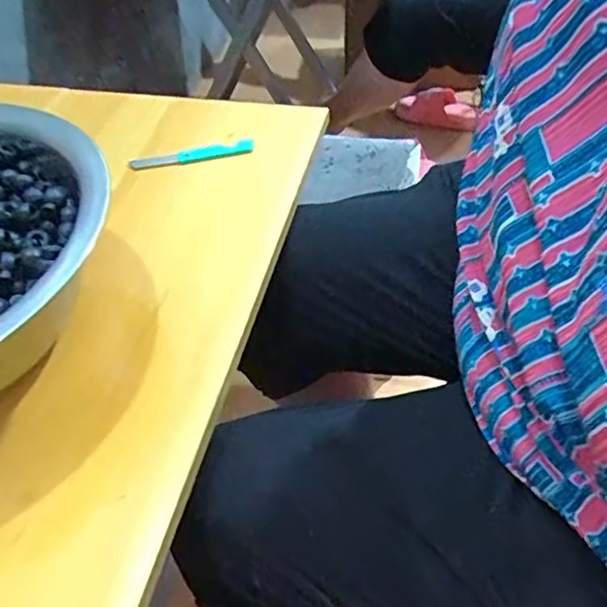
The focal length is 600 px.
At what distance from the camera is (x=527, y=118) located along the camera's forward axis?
254 mm

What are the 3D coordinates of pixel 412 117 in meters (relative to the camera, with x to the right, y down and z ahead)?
(0.268, -0.456, 1.461)

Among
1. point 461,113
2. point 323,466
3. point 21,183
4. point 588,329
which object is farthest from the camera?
point 461,113

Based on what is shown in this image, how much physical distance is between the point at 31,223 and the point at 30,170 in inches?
2.34

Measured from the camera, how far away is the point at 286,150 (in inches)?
22.04

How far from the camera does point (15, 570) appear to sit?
1.045 ft

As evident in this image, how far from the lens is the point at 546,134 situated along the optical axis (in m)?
0.245

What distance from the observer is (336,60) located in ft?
6.198

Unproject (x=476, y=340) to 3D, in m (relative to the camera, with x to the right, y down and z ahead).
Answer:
(0.100, 0.021, 0.344)

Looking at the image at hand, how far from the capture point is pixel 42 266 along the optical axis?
34.4 centimetres

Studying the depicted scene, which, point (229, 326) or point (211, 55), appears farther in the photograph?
point (211, 55)

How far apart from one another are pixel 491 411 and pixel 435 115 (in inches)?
50.93

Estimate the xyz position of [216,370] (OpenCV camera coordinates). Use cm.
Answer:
(-5.8, 4.5, 40.2)

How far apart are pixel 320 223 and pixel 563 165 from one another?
11.88 inches

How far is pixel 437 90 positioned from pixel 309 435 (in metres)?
1.310

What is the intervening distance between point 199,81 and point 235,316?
139.8 centimetres

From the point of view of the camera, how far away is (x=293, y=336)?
1.579 feet

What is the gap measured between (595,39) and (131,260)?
353 millimetres

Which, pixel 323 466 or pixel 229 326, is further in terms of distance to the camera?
pixel 229 326

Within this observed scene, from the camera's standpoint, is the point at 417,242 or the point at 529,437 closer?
the point at 529,437

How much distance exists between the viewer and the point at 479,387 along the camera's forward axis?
13.24 inches

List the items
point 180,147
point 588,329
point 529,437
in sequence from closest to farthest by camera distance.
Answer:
point 588,329
point 529,437
point 180,147

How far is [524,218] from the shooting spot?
0.272 m
